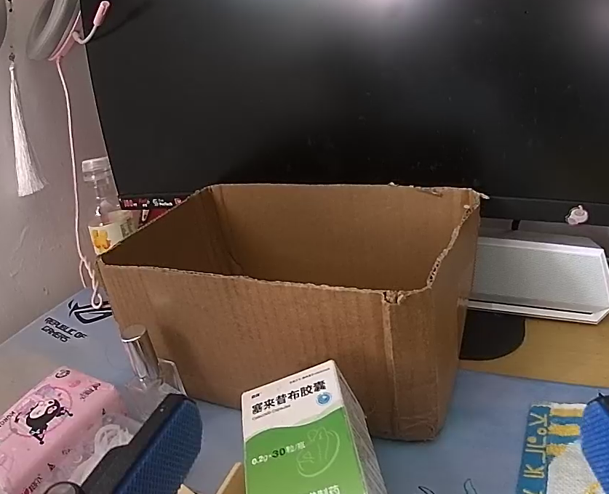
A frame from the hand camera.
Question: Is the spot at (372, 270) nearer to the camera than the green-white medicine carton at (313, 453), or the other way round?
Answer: The green-white medicine carton at (313, 453)

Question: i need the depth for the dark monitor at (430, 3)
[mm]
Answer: 260 mm

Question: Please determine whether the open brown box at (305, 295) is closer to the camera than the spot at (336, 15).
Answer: Yes

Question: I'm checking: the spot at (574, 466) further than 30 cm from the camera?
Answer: No

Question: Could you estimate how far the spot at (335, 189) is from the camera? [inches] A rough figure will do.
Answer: 14 in

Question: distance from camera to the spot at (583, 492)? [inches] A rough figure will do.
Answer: 7 in

